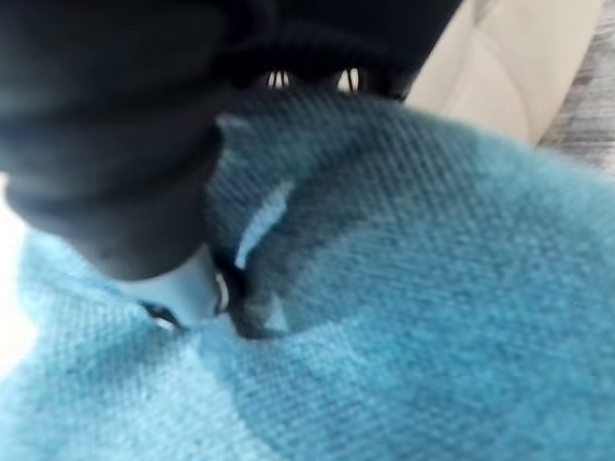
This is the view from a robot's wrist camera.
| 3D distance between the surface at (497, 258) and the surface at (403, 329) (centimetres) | 2.6 |
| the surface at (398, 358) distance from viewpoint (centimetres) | 8.2 |
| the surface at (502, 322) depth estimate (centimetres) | 7.9 |
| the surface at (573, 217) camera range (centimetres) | 8.3 |
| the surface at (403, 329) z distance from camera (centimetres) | 8.1 |
